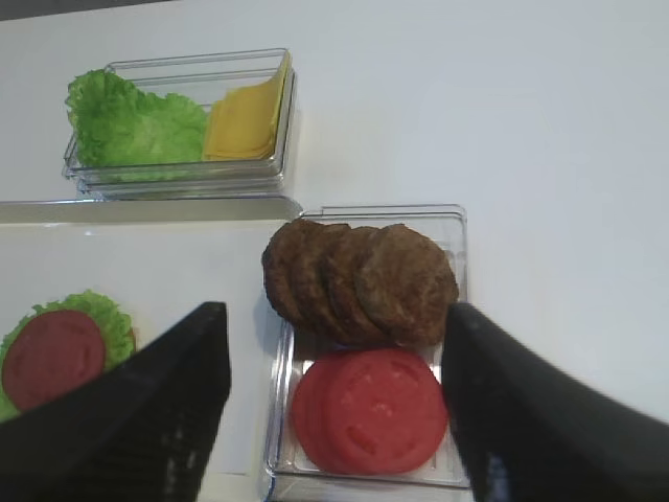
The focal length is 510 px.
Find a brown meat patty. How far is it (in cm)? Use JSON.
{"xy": [286, 245], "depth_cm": 37.1}
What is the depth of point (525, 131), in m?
0.476
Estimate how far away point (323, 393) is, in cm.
35.9
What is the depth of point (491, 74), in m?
0.516
